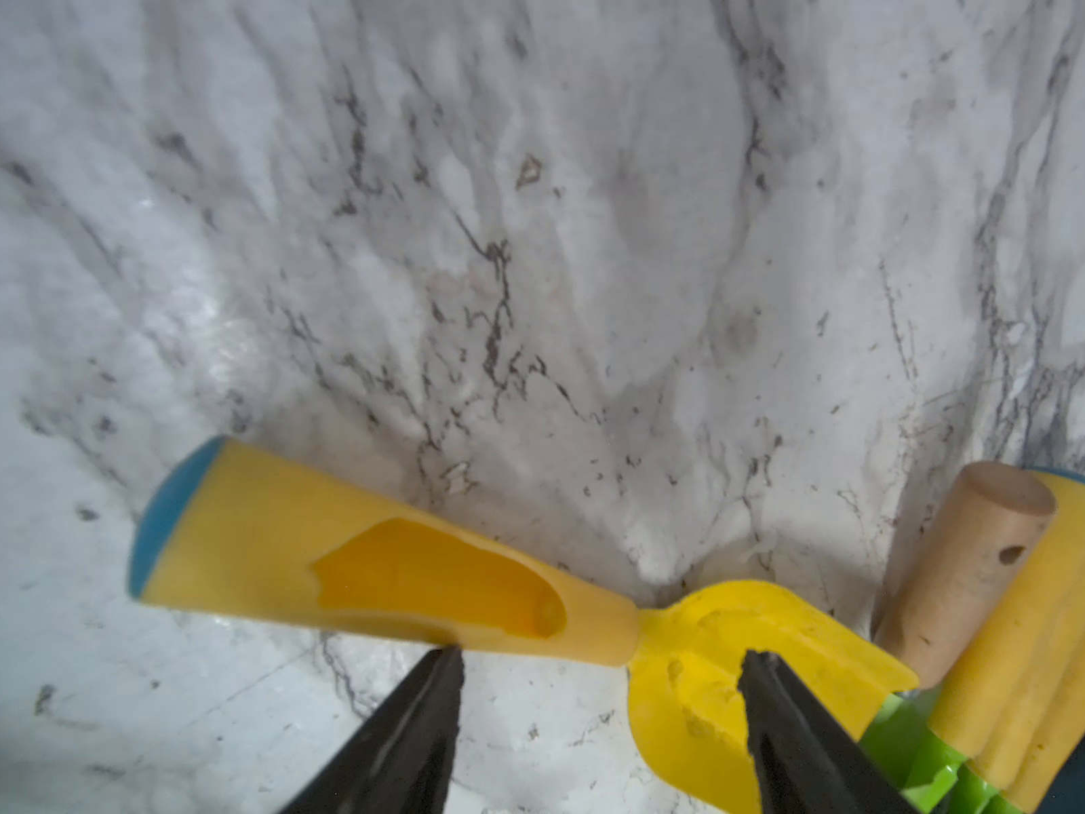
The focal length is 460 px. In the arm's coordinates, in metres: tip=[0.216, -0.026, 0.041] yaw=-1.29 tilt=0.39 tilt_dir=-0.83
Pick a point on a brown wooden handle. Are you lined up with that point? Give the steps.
Brown wooden handle: at (998, 510)
Spot straight below the gripper: (581, 631)
Gap right in the image ≈ 0.113 m
Gap up in the image ≈ 0.016 m
Image right, in the arm's axes = (cos(yaw), sin(yaw)) = (cos(-1.29), sin(-1.29)) = (0.277, -0.961)
Image up, in the arm's axes = (-sin(yaw), cos(yaw)) = (0.961, 0.277)
Move = gap right * image right + gap up * image up = 0.113 * (0.277, -0.961) + 0.016 * (0.961, 0.277) = (0.047, -0.104) m
Target = tip + move = (0.216, -0.026) + (0.047, -0.104) = (0.263, -0.130) m
Length of the move = sqrt(0.047^2 + (-0.104)^2) = 0.114 m
Lined up (within 0.02 m)? 0.114 >= 0.02, so no
